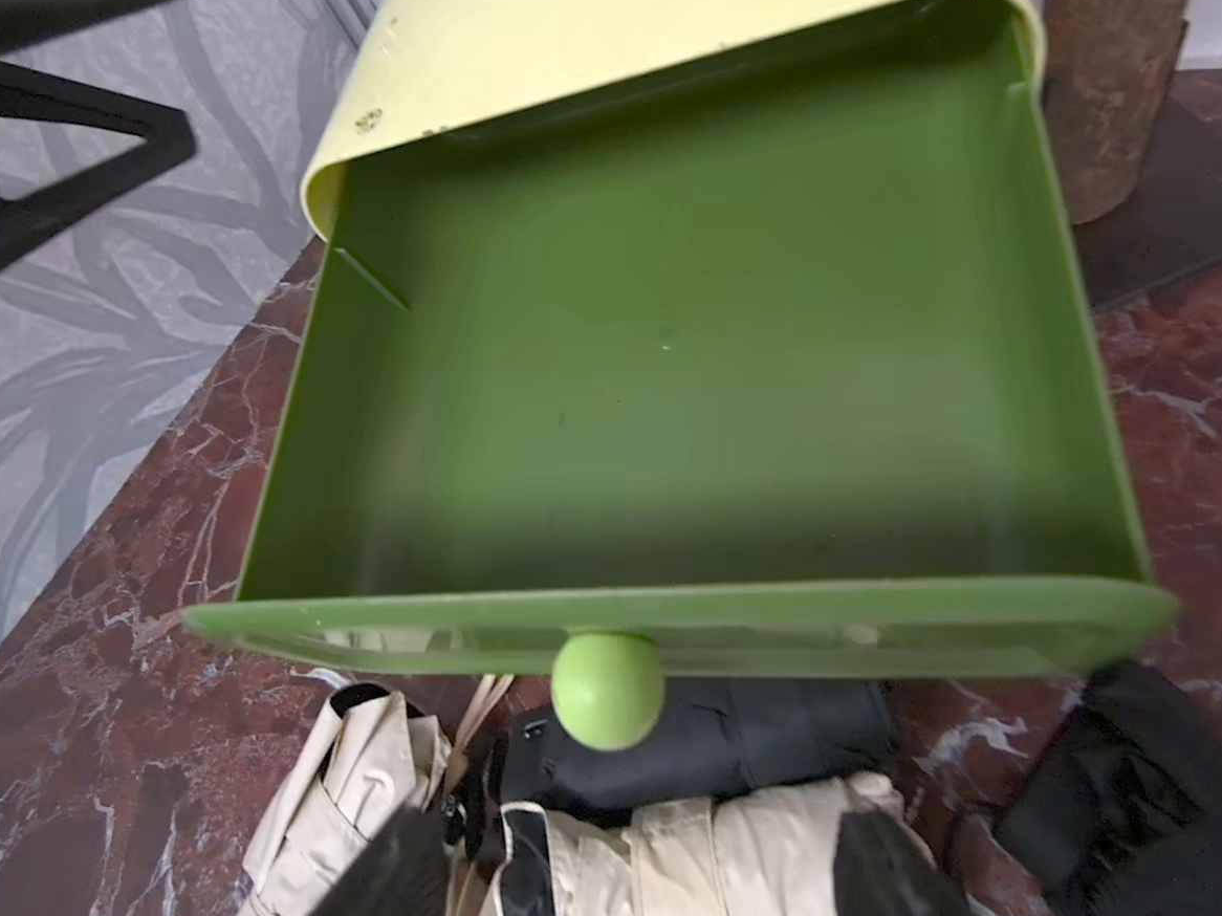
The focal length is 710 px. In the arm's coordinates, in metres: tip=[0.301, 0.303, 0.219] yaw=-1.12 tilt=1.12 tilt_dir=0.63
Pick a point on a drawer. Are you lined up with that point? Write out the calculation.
Drawer: at (688, 368)
Going straight down, the gripper lands at: (820, 914)
Error right in the image ≈ -0.006 m
Error up in the image ≈ 0.123 m
Image right, in the arm's axes = (cos(yaw), sin(yaw)) = (cos(-1.12), sin(-1.12)) = (0.436, -0.900)
Image up, in the arm's axes = (-sin(yaw), cos(yaw)) = (0.900, 0.436)
Move = error right × image right + error up × image up = -0.006 × (0.436, -0.900) + 0.123 × (0.900, 0.436) = (0.108, 0.059) m
Goal = tip + move = (0.301, 0.303) + (0.108, 0.059) = (0.409, 0.362) m
Distance to move = √(0.108² + 0.059²) = 0.123 m
Lined up (within 0.02 m)? 0.123 ≥ 0.02, so no
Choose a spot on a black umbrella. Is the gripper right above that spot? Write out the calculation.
Black umbrella: at (721, 738)
Going straight down, the gripper lands at: (820, 914)
Error right in the image ≈ -0.029 m
Error up in the image ≈ 0.051 m
Image right, in the arm's axes = (cos(yaw), sin(yaw)) = (cos(-1.12), sin(-1.12)) = (0.436, -0.900)
Image up, in the arm's axes = (-sin(yaw), cos(yaw)) = (0.900, 0.436)
Move = error right × image right + error up × image up = -0.029 × (0.436, -0.900) + 0.051 × (0.900, 0.436) = (0.033, 0.048) m
Goal = tip + move = (0.301, 0.303) + (0.033, 0.048) = (0.334, 0.351) m
Distance to move = √(0.033² + 0.048²) = 0.058 m
Lined up (within 0.02 m)? 0.058 ≥ 0.02, so no
